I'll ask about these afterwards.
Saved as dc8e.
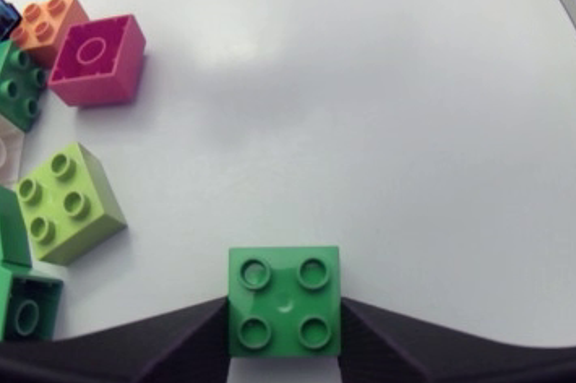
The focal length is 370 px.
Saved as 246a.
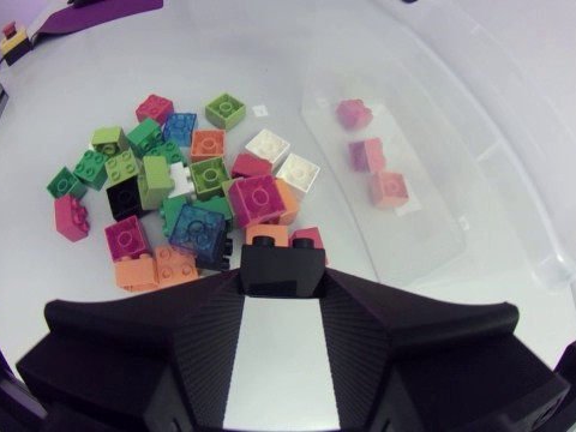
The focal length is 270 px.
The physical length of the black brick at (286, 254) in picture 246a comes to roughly 3 cm.
